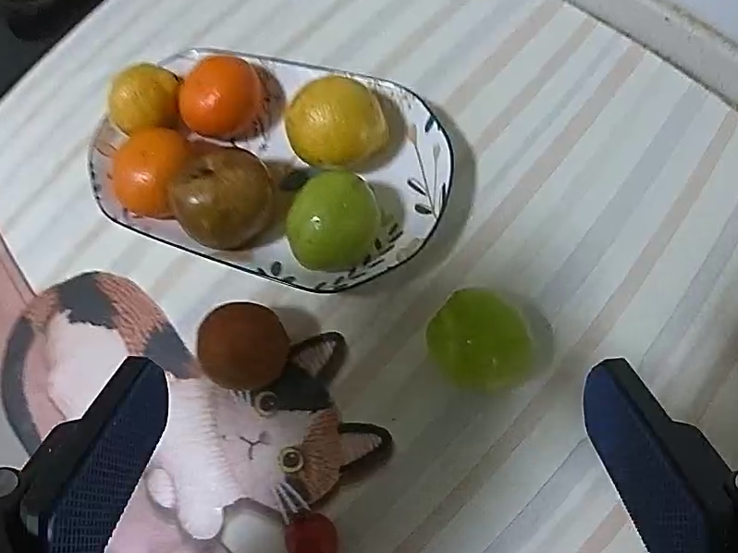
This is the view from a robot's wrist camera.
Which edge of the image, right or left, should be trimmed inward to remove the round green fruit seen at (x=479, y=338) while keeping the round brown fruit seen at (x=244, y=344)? right
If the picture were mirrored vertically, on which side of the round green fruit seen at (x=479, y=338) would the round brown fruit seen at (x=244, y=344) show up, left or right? left
